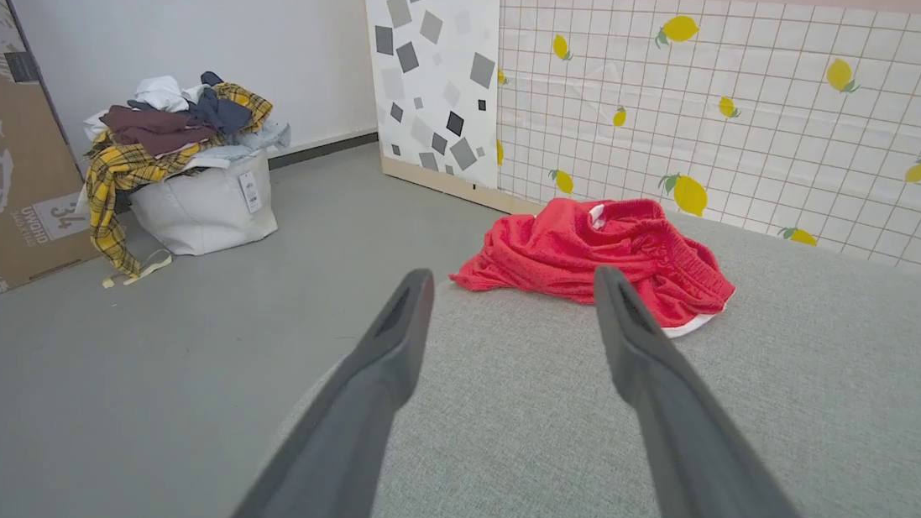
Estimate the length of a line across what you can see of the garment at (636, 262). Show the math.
Actual size ≈ 20.7 cm
Endpoints: (491, 229), (731, 284)
Size in the image = √((731 - 491)² + (284 - 229)²) = 246 px
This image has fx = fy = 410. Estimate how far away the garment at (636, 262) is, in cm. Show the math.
Distance from the camera = focal length · actual size / size in the image = 410 · 20.7 / 246 = 34.5 cm
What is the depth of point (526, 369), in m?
0.295
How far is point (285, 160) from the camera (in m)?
1.730
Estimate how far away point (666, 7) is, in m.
0.862
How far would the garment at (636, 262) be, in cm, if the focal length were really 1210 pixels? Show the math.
Distance from the camera = focal length · actual size / size in the image = 1210 · 20.7 / 246 = 101.8 cm
